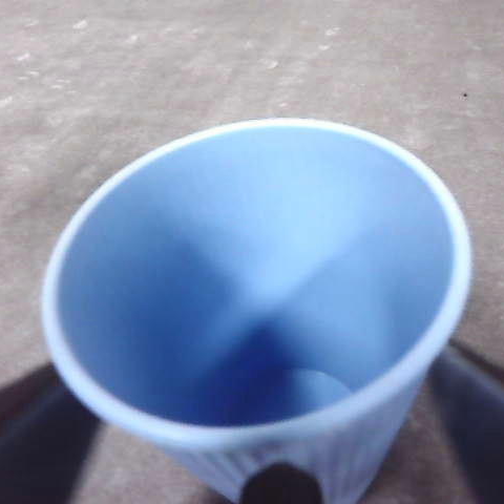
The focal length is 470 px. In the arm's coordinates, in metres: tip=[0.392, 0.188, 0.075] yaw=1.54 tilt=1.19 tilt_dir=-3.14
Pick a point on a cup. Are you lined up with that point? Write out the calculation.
Cup: pixel (255, 284)
Where the gripper would land if it went straight down: (284, 423)
Error right in the image ≈ -0.006 m
Error up in the image ≈ 0.020 m
Image right, in the arm's axes = (cos(yaw), sin(yaw)) = (cos(1.54), sin(1.54)) = (0.031, 1.000)
Image up, in the arm's axes = (-sin(yaw), cos(yaw)) = (-1.000, 0.031)
Move = error right × image right + error up × image up = -0.006 × (0.031, 1.000) + 0.020 × (-1.000, 0.031) = (-0.020, -0.005) m
Goal = tip + move = (0.392, 0.188) + (-0.020, -0.005) = (0.372, 0.183) m
Distance to move = √((-0.020)² + (-0.005)²) = 0.021 m
Lined up (within 0.02 m)? 0.021 ≥ 0.02, so no
